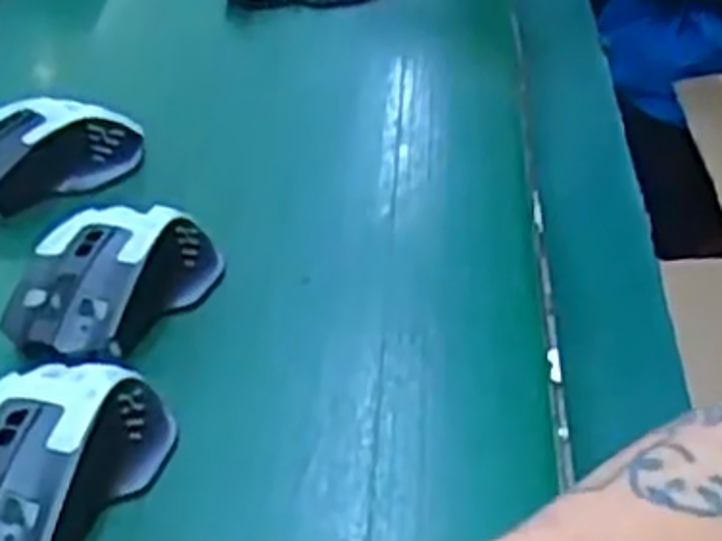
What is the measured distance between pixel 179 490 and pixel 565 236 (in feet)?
0.765

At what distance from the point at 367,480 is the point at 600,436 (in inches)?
3.81

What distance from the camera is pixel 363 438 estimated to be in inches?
18.99

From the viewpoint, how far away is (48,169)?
64.9 centimetres

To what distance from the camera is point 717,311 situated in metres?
0.807

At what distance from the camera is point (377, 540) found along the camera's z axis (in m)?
0.436

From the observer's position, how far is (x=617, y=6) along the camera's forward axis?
3.597 feet

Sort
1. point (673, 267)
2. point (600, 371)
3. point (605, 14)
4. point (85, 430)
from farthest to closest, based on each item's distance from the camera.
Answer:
point (605, 14)
point (673, 267)
point (600, 371)
point (85, 430)

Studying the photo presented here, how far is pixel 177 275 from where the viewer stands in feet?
1.848

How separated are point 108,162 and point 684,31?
57.8 cm

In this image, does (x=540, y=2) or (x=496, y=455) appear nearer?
(x=496, y=455)

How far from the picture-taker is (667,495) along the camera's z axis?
1.110ft

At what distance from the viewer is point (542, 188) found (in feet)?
2.055

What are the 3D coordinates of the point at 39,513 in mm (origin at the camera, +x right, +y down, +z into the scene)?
(-111, 84, 432)

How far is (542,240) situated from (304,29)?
13.87 inches

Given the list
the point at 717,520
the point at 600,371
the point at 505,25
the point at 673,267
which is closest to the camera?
the point at 717,520

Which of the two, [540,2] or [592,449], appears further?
[540,2]

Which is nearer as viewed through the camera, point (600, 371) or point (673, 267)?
point (600, 371)

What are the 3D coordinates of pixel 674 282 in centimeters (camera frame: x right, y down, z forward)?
(20.3, 0.8, 80.1)

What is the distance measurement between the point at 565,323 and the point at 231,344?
5.85 inches

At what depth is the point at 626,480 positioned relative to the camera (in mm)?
347

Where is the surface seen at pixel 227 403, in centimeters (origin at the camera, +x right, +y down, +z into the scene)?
(-5.4, 5.4, 50.4)

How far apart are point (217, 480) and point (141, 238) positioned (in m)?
0.134
